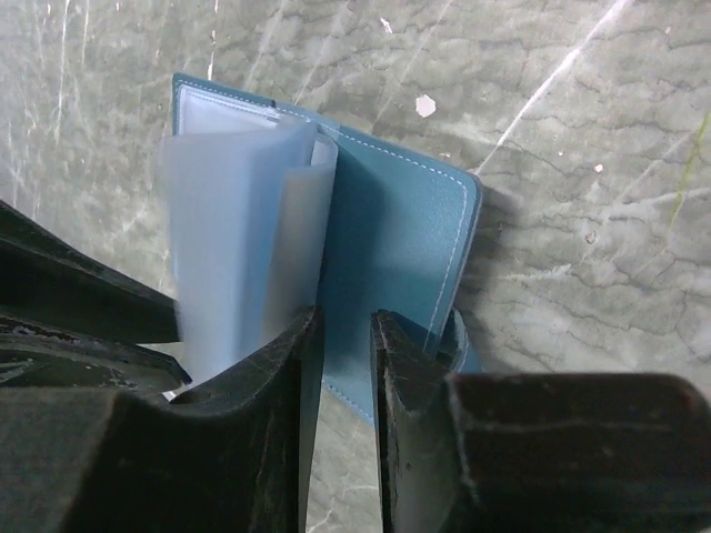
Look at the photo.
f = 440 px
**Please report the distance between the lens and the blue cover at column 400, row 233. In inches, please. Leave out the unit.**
5.4

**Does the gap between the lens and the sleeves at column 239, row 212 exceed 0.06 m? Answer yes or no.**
yes

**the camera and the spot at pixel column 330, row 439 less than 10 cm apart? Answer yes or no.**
no

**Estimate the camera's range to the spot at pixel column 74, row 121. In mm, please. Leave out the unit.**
310

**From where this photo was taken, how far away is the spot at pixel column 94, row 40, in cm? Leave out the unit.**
26.6

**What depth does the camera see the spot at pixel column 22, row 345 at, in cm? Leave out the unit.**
11.4

